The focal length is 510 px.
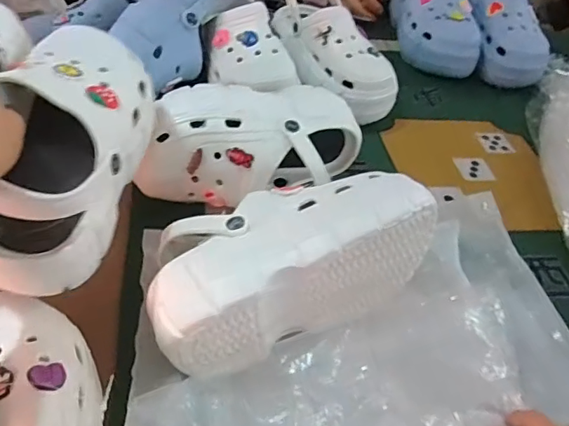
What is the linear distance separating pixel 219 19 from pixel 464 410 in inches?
21.43

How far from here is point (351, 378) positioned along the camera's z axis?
0.417 metres

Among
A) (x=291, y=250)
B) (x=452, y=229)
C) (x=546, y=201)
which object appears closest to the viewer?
(x=291, y=250)

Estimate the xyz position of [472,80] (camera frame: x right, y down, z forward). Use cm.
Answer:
(31.8, -22.6, 87.0)

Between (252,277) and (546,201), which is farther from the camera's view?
(546,201)

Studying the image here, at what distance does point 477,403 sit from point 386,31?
27.95 inches

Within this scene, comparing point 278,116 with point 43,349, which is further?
point 278,116

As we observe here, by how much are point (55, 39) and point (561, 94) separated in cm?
70.6

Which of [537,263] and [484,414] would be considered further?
[537,263]

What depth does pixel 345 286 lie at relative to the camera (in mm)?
426

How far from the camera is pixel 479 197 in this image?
0.581 m

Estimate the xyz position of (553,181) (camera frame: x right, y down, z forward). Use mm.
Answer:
(341, -41, 666)

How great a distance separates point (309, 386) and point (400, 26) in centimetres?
68.8

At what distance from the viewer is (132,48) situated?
60.6 centimetres

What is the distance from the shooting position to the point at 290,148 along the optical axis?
1.710ft

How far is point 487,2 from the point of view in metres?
0.860

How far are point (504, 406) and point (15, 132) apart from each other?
42.8cm

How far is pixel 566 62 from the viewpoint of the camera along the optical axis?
89.7 centimetres

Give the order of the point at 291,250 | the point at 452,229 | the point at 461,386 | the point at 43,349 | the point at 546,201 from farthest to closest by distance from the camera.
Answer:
1. the point at 546,201
2. the point at 452,229
3. the point at 461,386
4. the point at 291,250
5. the point at 43,349

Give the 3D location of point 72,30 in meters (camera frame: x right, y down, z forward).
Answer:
(-0.194, -0.167, 0.454)

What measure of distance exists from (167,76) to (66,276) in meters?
0.352

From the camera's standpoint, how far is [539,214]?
2.027ft

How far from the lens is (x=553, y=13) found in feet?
3.353
